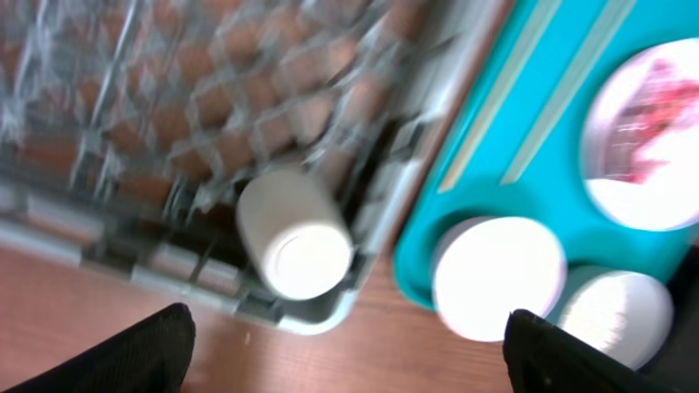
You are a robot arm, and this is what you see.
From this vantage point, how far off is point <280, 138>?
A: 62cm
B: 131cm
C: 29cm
C
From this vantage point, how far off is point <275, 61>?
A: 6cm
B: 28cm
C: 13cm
B
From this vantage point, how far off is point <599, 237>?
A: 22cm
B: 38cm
B
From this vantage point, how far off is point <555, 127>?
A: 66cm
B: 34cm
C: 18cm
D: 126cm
B
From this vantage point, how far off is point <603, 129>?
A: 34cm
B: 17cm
A
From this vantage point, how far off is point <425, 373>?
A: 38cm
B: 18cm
A
